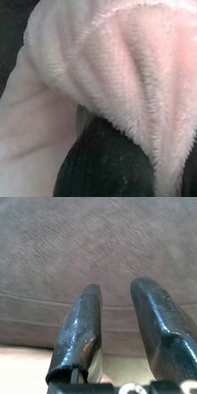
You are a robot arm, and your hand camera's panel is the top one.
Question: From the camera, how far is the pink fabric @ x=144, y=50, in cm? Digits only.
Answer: 6.3

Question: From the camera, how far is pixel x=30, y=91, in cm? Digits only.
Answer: 12.2

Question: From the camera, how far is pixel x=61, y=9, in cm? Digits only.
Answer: 7.3

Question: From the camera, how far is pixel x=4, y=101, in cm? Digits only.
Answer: 12.9

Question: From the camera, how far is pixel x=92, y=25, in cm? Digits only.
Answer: 6.5

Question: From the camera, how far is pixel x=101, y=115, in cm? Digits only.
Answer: 6.7

